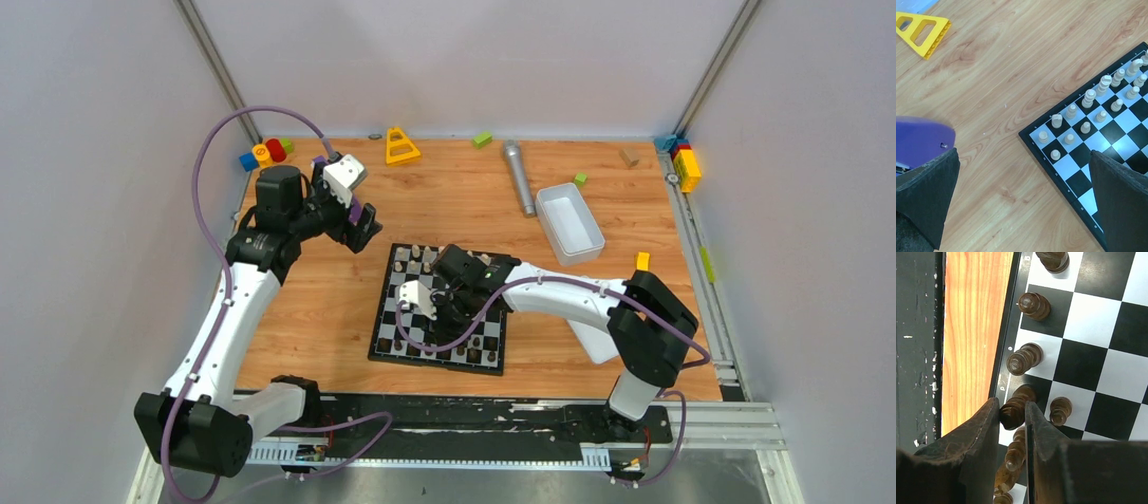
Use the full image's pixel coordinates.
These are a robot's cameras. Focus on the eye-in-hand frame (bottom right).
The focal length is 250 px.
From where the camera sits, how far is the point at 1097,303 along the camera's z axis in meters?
0.162

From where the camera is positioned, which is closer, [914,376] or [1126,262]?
[1126,262]

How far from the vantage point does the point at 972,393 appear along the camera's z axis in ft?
0.713

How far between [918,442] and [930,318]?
0.122 metres

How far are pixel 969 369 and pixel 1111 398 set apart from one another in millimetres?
118

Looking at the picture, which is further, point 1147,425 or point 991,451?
point 1147,425

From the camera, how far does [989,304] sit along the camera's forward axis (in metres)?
0.196

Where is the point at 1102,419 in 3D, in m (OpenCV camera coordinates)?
(0.058, 0.030, 0.179)

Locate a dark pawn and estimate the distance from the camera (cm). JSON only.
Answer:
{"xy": [1060, 409], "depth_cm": 17.4}

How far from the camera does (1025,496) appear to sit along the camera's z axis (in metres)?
0.209

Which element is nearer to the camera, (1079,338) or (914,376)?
(1079,338)

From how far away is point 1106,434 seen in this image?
180 mm

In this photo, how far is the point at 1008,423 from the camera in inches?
5.44

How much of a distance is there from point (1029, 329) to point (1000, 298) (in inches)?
1.55

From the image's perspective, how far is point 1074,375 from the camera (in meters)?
0.176

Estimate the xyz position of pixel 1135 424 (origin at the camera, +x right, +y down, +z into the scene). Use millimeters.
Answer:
(80, 33, 174)

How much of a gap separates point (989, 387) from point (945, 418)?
2.20 inches

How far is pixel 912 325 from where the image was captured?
216 mm
